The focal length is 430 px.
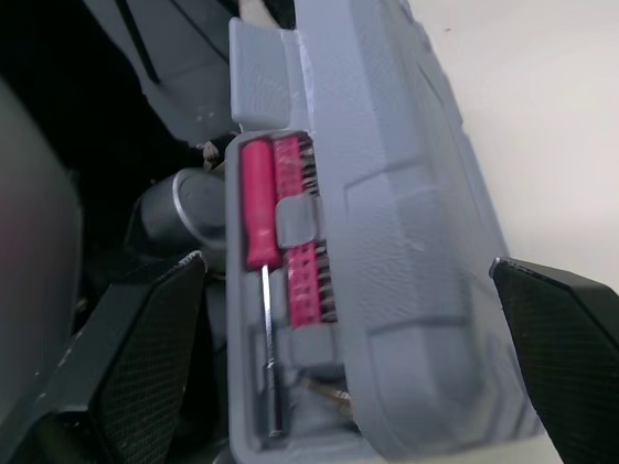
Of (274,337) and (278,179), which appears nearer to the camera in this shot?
(274,337)

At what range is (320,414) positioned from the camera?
19.7 centimetres

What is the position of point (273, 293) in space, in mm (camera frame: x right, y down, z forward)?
(-19, 33, 229)

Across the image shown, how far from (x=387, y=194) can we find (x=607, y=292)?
4.4 centimetres

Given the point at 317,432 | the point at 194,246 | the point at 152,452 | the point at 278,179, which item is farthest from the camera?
the point at 194,246

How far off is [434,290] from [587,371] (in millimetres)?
29

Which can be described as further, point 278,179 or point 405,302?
point 278,179

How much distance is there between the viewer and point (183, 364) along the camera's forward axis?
0.085 meters

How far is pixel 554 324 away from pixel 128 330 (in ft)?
0.232

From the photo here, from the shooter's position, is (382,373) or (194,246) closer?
(382,373)

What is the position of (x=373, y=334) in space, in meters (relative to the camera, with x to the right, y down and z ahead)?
(0.013, 0.020, 0.085)

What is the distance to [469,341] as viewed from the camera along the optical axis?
3.34 inches

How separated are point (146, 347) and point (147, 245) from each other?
13.57 inches

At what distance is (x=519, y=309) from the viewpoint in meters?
0.087

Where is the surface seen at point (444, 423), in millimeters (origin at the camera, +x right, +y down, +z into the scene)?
(26, 37, 81)

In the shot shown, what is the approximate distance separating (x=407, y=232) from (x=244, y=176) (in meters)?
0.187

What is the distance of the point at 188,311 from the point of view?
0.088 meters

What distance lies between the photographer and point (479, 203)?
0.194m

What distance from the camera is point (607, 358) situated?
6.1cm

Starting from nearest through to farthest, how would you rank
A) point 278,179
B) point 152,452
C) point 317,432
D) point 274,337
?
point 152,452
point 317,432
point 274,337
point 278,179

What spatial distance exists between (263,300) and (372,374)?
0.152 meters

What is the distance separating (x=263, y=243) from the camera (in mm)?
239

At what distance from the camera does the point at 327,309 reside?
217 millimetres
